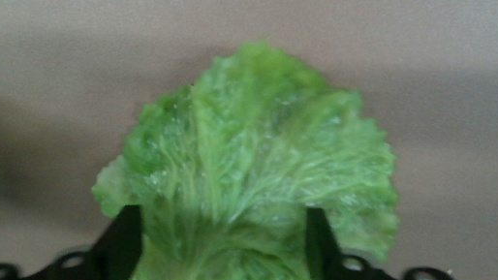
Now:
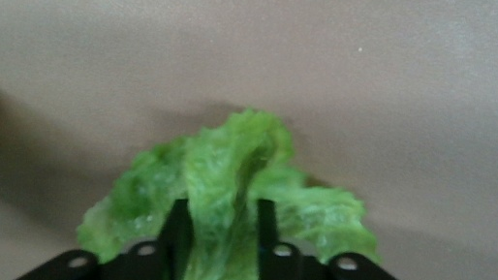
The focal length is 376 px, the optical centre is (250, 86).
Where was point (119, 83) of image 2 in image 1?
[64, 55]
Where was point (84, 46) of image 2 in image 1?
[24, 23]
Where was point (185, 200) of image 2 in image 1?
moved
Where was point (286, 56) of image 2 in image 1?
[220, 3]
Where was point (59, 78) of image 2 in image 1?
[6, 60]
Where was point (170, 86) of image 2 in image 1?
[113, 51]
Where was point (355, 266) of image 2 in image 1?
on the gripper
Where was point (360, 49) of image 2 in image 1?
out of view
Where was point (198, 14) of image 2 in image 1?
out of view
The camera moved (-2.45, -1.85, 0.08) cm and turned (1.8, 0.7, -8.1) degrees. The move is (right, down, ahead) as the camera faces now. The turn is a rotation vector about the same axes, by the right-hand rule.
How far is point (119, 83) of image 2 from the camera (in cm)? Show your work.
Same point in image 1: (64, 55)
Lens distortion: small
Corrected for the turn = (64, 55) rotated by (-1.8, -0.7, 8.1) degrees = (64, 40)
Parallax in x = 64 - 119 = -55 px
Pixels from centre = 64 - 250 = -186 px
Depth = (focal length * move right - pixels from centre * move ahead) / parallax = (376 * (-2.45) - (-186) * 0.08) / (-55) = (-921.2 - (-14.88)) / (-55) = -906.32 / (-55) = 16.5 cm
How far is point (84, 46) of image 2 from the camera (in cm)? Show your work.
Same point in image 1: (24, 23)
Lens distortion: small
Corrected for the turn = (24, 23) rotated by (-1.8, -0.7, 8.1) degrees = (29, 3)
Parallax in x = 29 - 84 = -55 px
Pixels from centre = 29 - 250 = -221 px
Depth = (focal length * move right - pixels from centre * move ahead) / parallax = (376 * (-2.45) - (-221) * 0.08) / (-55) = (-921.2 - (-17.68)) / (-55) = -903.52 / (-55) = 16.4 cm
